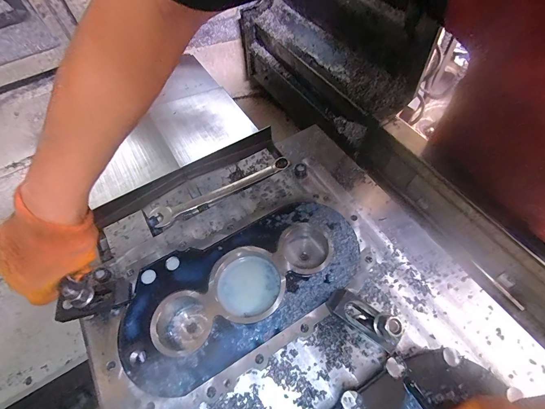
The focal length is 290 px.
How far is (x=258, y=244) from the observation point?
469 millimetres

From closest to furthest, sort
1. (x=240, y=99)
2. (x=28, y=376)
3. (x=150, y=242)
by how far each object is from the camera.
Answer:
(x=150, y=242)
(x=28, y=376)
(x=240, y=99)

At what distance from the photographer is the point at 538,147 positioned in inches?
13.90

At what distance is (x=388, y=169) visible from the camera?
2.740 ft

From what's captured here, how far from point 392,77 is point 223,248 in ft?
2.102

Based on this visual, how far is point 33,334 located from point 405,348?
1165 millimetres

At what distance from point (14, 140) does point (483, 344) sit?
159.7 cm

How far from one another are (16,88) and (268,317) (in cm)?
125.0

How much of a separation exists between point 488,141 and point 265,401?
0.484 meters

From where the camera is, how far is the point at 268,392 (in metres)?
0.399

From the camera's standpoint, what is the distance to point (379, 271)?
0.478 metres

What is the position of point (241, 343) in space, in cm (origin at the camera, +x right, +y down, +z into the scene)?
(-4.2, 18.9, 39.7)

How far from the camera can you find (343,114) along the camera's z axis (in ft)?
2.845

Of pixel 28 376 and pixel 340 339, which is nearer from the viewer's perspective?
pixel 340 339

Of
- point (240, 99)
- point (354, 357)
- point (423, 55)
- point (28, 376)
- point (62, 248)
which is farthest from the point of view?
point (240, 99)

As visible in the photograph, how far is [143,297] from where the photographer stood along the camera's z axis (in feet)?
1.436

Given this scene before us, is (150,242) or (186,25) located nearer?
(186,25)

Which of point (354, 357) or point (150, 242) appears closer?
point (354, 357)

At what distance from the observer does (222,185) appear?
0.621m

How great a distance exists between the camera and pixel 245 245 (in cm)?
46.9

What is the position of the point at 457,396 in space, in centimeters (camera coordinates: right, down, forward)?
(22.1, 22.9, 34.7)

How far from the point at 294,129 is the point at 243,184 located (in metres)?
0.812

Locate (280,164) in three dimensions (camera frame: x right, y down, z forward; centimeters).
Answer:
(1.7, -8.6, 62.9)
